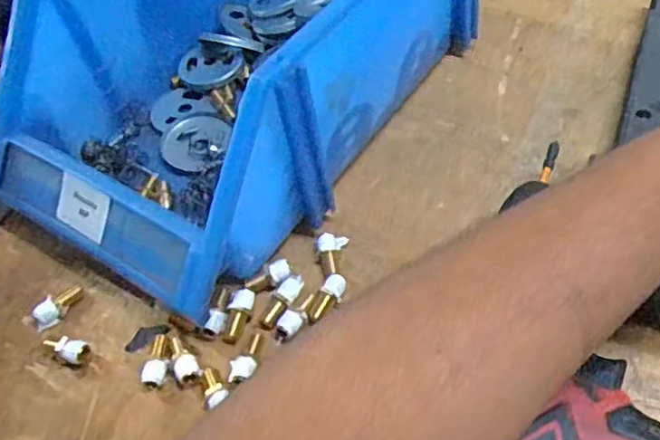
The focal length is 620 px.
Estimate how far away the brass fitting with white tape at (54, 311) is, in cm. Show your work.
Edges: (33, 327), (78, 285)
Actual size ≈ 3.5 cm
Apparent size = √((78 - 33)² + (327 - 285)²) = 62 px
Distance from the camera = focal length · actual size / apparent size = 620 · 3.5 / 62 = 35.0 cm
